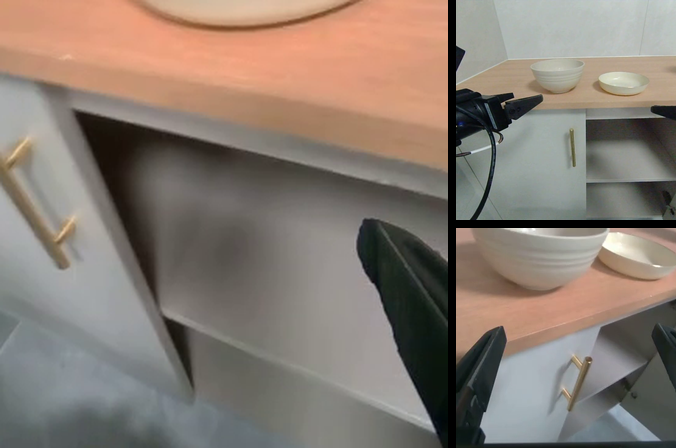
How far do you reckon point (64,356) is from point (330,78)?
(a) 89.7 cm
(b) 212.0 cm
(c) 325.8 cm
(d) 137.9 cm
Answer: a
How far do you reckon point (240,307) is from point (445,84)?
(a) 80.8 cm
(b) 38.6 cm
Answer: b
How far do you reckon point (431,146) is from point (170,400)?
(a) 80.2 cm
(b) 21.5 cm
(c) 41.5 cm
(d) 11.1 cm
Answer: a
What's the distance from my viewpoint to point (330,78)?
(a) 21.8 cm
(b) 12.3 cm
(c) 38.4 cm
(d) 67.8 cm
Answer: a
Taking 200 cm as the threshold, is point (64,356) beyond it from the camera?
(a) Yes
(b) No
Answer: b
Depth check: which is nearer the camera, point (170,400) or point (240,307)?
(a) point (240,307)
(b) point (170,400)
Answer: a
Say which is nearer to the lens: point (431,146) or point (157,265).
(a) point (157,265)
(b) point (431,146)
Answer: b
